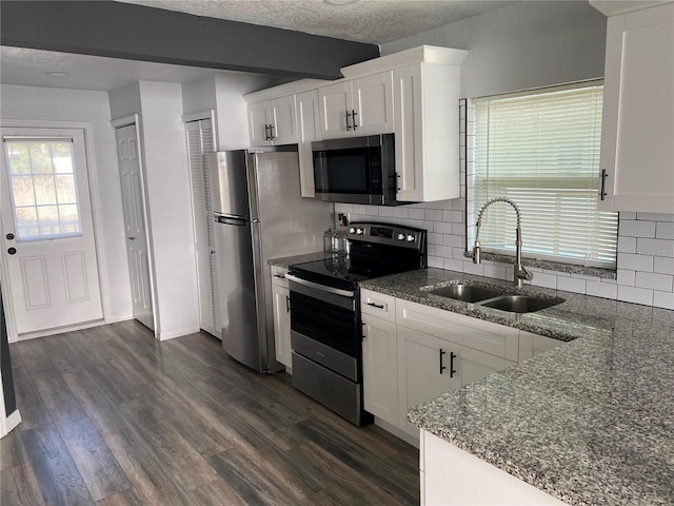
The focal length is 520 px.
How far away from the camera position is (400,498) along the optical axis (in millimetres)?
2463

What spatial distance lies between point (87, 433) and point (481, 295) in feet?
8.31

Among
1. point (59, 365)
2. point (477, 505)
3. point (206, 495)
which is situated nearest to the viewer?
point (477, 505)

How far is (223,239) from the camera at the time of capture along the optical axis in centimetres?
410

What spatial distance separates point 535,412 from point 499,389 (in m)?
0.17

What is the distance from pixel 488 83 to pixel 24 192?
432cm

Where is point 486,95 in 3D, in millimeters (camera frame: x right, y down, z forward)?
(845, -893, 2941)

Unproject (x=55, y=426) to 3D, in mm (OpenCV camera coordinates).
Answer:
(-1797, 1105, 3307)

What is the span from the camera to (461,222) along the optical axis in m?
3.18

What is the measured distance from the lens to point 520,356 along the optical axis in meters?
2.24

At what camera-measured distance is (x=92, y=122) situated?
17.0 feet

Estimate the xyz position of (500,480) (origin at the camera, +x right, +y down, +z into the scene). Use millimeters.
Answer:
(397, 550, 1256)

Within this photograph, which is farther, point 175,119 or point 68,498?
point 175,119

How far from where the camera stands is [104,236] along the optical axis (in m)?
5.35

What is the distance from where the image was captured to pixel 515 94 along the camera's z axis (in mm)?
2836

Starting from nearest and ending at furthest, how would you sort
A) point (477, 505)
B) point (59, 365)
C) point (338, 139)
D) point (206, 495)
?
point (477, 505) < point (206, 495) < point (338, 139) < point (59, 365)

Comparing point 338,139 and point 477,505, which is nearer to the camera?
point 477,505

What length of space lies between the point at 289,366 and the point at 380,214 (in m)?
1.33

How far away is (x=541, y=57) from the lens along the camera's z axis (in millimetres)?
2645

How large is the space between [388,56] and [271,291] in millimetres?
1876

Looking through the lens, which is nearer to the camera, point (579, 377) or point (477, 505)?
point (477, 505)

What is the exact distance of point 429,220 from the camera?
3.38 meters

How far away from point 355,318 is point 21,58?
2.94 metres
